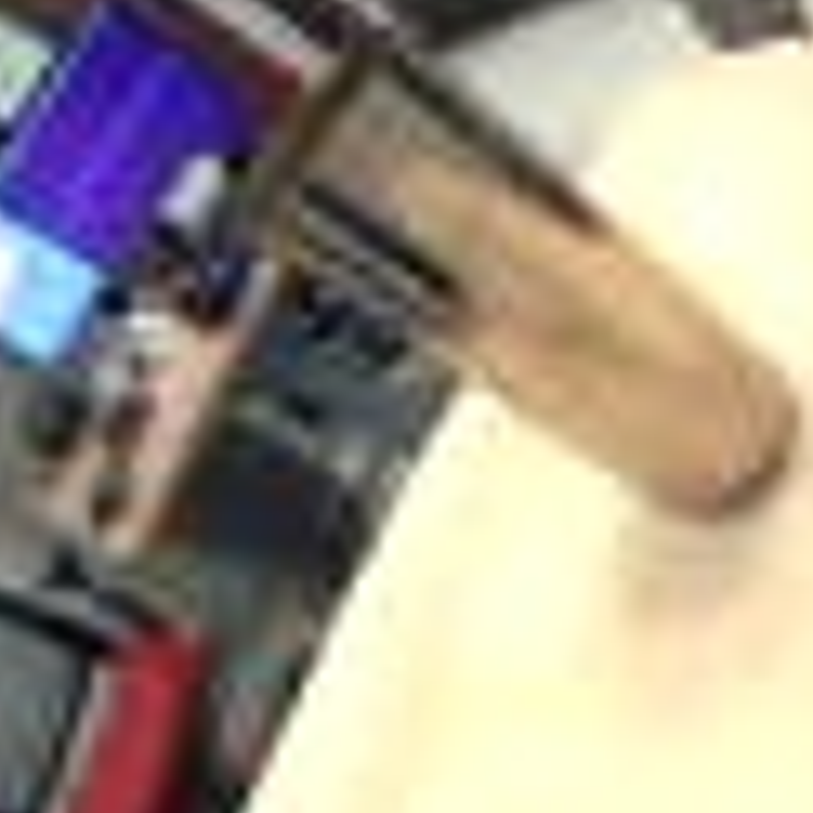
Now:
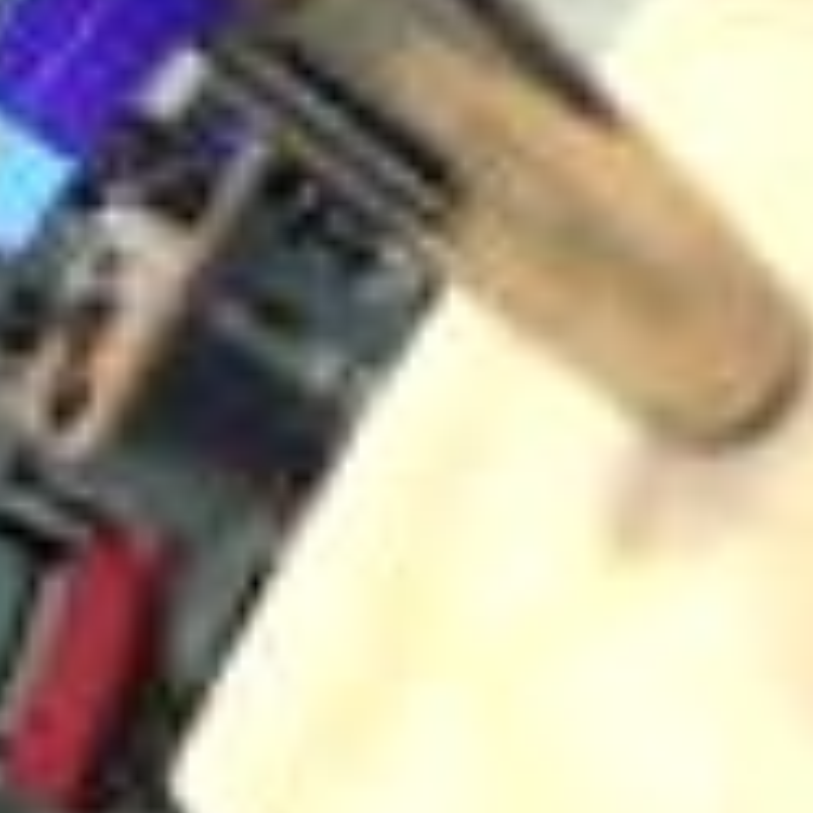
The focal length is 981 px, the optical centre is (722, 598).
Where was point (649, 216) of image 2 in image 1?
[643, 315]
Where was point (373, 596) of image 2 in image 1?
[411, 681]
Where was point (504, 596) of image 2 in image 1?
[536, 674]
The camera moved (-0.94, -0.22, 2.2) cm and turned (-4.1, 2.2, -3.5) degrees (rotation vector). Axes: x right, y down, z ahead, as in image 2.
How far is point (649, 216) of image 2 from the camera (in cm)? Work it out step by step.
Same point in image 1: (643, 315)
Lens distortion: too large to triangulate
Depth by eye ≈ 38.4 cm
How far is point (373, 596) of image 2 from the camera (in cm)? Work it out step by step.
Same point in image 1: (411, 681)
Lens distortion: too large to triangulate
Depth by eye ≈ 62.3 cm
